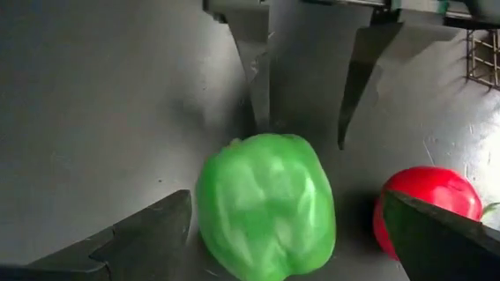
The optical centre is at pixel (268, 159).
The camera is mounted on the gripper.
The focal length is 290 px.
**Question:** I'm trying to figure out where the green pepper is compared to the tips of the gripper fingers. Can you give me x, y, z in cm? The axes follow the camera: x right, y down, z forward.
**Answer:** (-1.1, 0.1, 3.0)

